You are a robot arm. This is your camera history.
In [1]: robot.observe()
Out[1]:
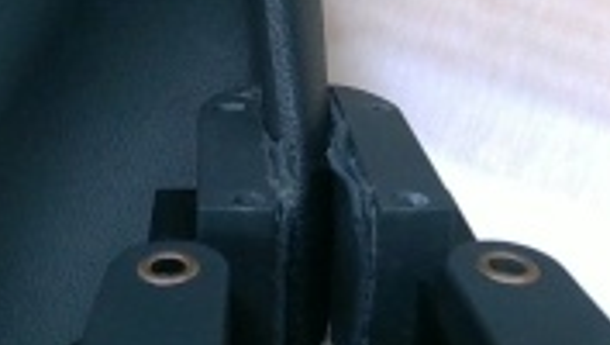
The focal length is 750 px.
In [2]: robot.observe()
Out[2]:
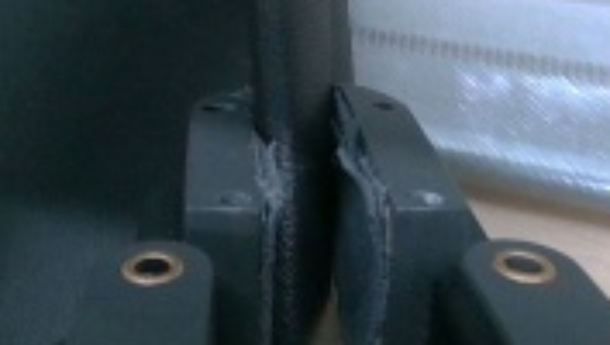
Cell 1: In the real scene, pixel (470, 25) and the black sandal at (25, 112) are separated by 0.10 metres, point to point.
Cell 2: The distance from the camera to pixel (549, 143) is 0.15 metres.
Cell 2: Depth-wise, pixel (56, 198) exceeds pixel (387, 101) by 0.05 metres.
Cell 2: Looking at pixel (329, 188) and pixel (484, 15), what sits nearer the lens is pixel (329, 188).
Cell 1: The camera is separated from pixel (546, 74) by 0.16 metres.
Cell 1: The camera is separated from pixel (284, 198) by 0.09 metres.
